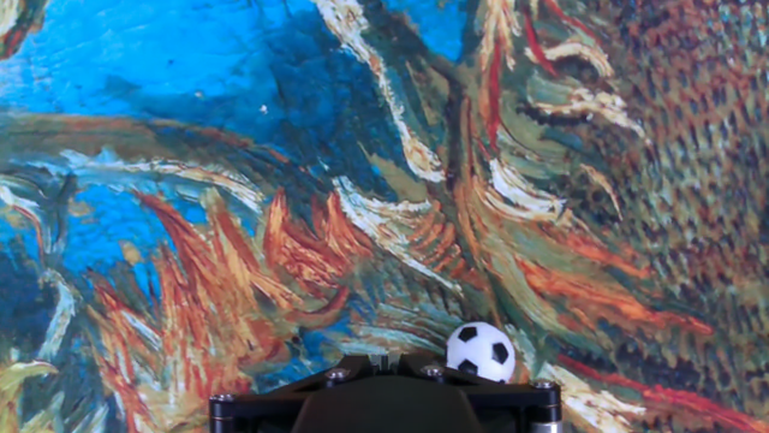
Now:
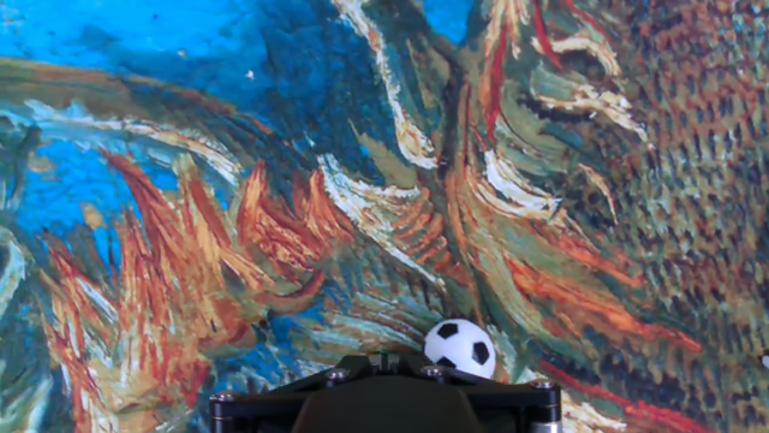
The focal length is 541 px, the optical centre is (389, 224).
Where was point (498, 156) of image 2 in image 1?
[502, 164]
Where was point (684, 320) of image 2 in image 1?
[693, 306]
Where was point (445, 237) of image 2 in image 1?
[458, 245]
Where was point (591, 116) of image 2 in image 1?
[588, 118]
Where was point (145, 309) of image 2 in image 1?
[187, 334]
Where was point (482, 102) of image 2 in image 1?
[483, 114]
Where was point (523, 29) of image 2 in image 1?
[515, 41]
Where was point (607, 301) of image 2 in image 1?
[618, 293]
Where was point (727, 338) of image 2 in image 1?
[737, 319]
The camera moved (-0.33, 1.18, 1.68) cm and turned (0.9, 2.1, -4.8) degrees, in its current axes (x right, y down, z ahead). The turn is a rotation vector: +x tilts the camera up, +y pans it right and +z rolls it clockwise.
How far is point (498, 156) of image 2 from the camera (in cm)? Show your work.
Match in image 1: (502, 164)
Lens distortion: small
Corrected for the turn = (502, 164) rotated by (-0.9, -2.1, 4.8) degrees = (486, 182)
Disparity in y = 182 - 156 = 26 px
Pixels from centre = 182 - 224 = -42 px
Depth = (focal length × move down - pixels from centre × move ahead) / disparity = (541 × 1.18 - (-42) × 1.68) / 26 = (638.38 - (-70.56)) / 26 = 708.94 / 26 = 27.3 cm
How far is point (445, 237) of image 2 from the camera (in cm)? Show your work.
Match in image 1: (458, 245)
Lens distortion: small
Corrected for the turn = (458, 245) rotated by (-0.9, -2.1, 4.8) degrees = (436, 258)
Disparity in y = 258 - 237 = 21 px
Pixels from centre = 258 - 224 = 34 px
Depth = (focal length × move down - pixels from centre × move ahead) / disparity = (541 × 1.18 - 34 × 1.68) / 21 = (638.38 - 57.12) / 21 = 581.26 / 21 = 27.7 cm
